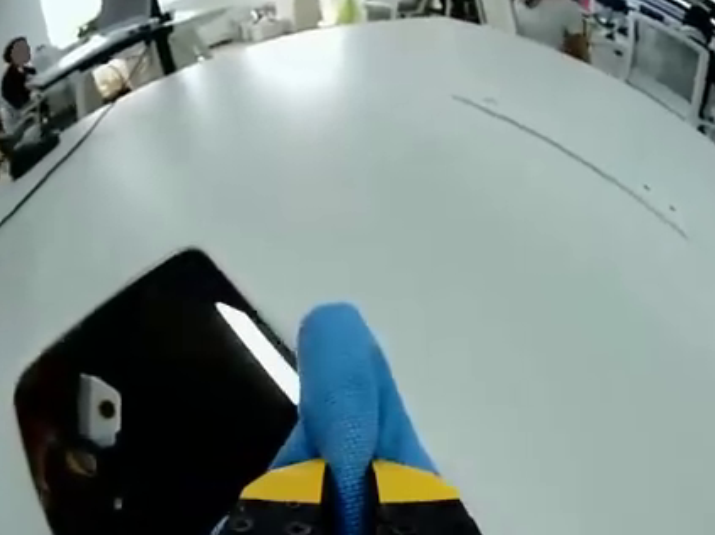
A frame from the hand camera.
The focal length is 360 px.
- Depth check: which is nearer the camera, the spot at (x=279, y=120) or the spot at (x=414, y=272)?
a) the spot at (x=279, y=120) b) the spot at (x=414, y=272)
- b) the spot at (x=414, y=272)
- Which one's further back, the spot at (x=418, y=221) or the spot at (x=322, y=24)?
a) the spot at (x=418, y=221) b) the spot at (x=322, y=24)
- b) the spot at (x=322, y=24)
- From the camera's point of view, which is nearer: the spot at (x=435, y=218) or the spot at (x=494, y=407)?
a) the spot at (x=435, y=218) b) the spot at (x=494, y=407)
- b) the spot at (x=494, y=407)
- The spot at (x=60, y=110) is how far from the camera?
a) 10.065m b) 5.231m c) 2.718m d) 1.413m
- d) 1.413m
- Judging from the image, how far is the spot at (x=435, y=218) from the spot at (x=414, y=272)?
a) 0.049m b) 0.027m
- a) 0.049m
- Distance from the spot at (x=60, y=110) to the spot at (x=494, y=407)?
a) 1.105m b) 5.313m c) 11.653m d) 2.422m
- d) 2.422m
- What's the straight distance from the spot at (x=279, y=120) over to the spot at (x=418, y=221)?
a) 0.192m b) 0.377m
- a) 0.192m
